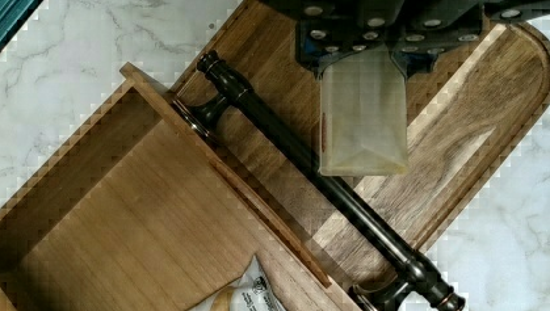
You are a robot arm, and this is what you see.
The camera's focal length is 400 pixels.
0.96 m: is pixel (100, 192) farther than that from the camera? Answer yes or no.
no
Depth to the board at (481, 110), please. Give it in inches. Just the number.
15.8
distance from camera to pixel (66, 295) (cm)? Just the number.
43.3
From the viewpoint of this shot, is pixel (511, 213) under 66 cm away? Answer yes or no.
yes
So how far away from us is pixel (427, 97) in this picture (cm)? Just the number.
41.0
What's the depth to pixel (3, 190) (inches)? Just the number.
19.3
